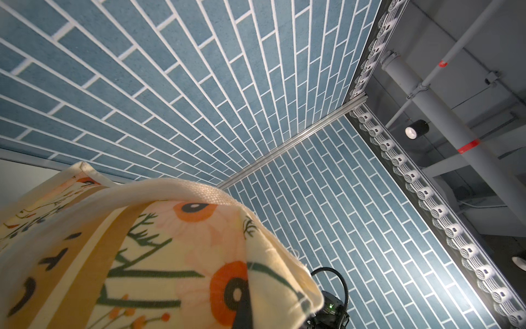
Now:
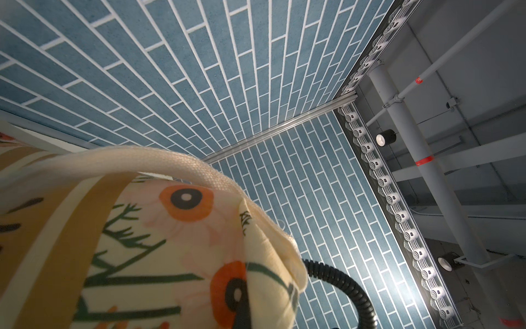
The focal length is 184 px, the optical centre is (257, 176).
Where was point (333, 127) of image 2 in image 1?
[347, 131]
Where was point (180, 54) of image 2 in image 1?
[196, 100]
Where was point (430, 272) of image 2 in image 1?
[486, 271]
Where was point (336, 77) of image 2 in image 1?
[339, 84]
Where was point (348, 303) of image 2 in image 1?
[391, 312]
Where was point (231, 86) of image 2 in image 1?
[241, 114]
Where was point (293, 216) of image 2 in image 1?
[318, 224]
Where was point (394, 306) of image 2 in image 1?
[448, 313]
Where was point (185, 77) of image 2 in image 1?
[202, 116]
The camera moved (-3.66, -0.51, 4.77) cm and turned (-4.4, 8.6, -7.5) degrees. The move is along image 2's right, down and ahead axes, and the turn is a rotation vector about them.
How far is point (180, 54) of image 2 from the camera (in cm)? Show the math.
In image 1: (196, 100)
Lens distortion: small, but non-square pixels can throw off triangulation
Depth by eye ≈ 35.8 cm
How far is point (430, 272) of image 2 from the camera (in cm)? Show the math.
In image 1: (486, 271)
Lens distortion: small, but non-square pixels can throw off triangulation
Depth by eye ≈ 75.3 cm
